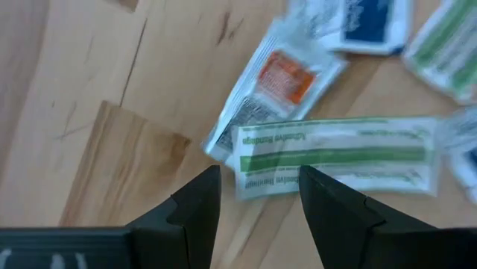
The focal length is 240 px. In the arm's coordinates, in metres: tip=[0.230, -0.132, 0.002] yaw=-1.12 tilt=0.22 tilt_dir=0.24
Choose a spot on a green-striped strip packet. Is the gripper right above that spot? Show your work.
Green-striped strip packet: at (336, 155)
Where the gripper would land: (259, 172)
Error right in the picture ≈ 0.038 m
Error up in the picture ≈ 0.008 m
Picture right, in the arm's axes = (cos(yaw), sin(yaw)) = (cos(-1.12), sin(-1.12)) = (0.436, -0.900)
Picture up, in the arm's axes = (-sin(yaw), cos(yaw)) = (0.900, 0.436)
Move = error right × picture right + error up × picture up = 0.038 × (0.436, -0.900) + 0.008 × (0.900, 0.436) = (0.024, -0.031) m
Goal = tip + move = (0.230, -0.132) + (0.024, -0.031) = (0.254, -0.163) m
Length of the move = √(0.024² + (-0.031)²) = 0.039 m
Lined up (within 0.02 m)? 0.039 ≥ 0.02, so no
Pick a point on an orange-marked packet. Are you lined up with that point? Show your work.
Orange-marked packet: at (272, 85)
Where the gripper would land: (259, 172)
Error right in the picture ≈ 0.006 m
Error up in the picture ≈ 0.042 m
Picture right, in the arm's axes = (cos(yaw), sin(yaw)) = (cos(-1.12), sin(-1.12)) = (0.436, -0.900)
Picture up, in the arm's axes = (-sin(yaw), cos(yaw)) = (0.900, 0.436)
Move = error right × picture right + error up × picture up = 0.006 × (0.436, -0.900) + 0.042 × (0.900, 0.436) = (0.040, 0.013) m
Goal = tip + move = (0.230, -0.132) + (0.040, 0.013) = (0.270, -0.119) m
Length of the move = √(0.040² + 0.013²) = 0.042 m
Lined up (within 0.02 m)? 0.042 ≥ 0.02, so no
